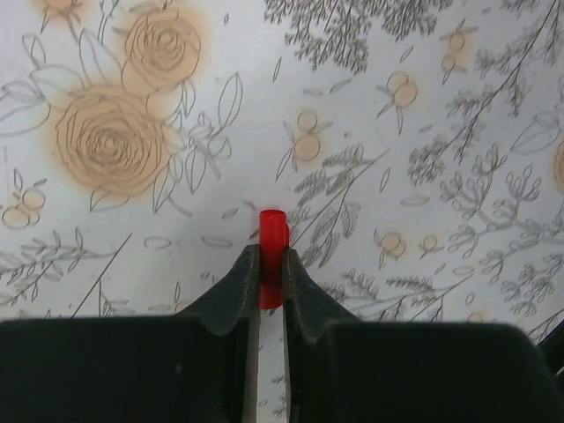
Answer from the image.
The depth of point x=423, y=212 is 16.1 cm.
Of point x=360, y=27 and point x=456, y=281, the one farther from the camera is point x=456, y=281.
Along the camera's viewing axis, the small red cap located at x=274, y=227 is 13.9 cm out.
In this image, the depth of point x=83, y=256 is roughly 14.2 cm.
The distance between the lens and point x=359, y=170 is 15.1 cm.
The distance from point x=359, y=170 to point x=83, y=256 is 12.2 cm.
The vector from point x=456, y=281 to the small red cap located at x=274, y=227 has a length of 10.2 cm.
